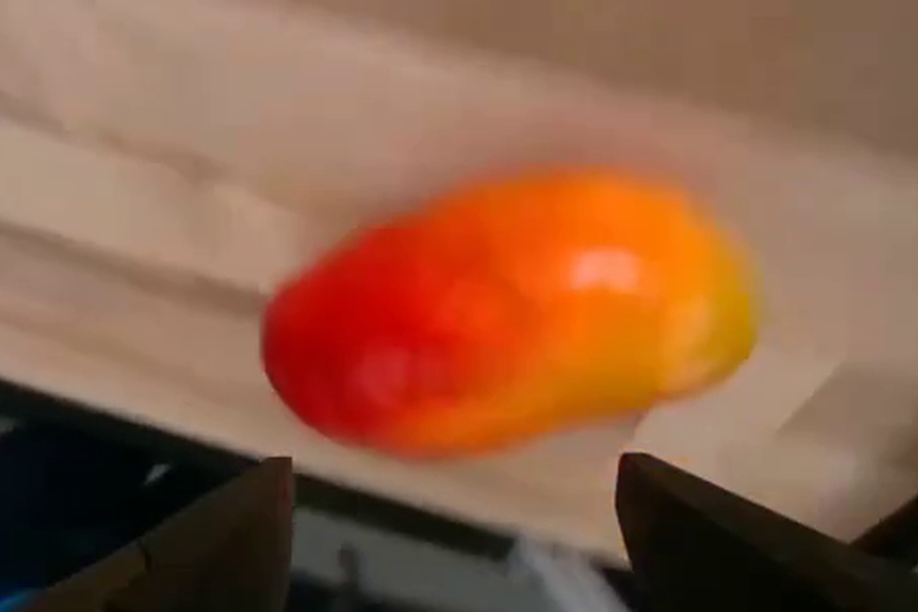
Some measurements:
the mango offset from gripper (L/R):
1.7 cm to the right
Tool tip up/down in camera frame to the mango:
Up
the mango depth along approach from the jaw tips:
3.7 cm
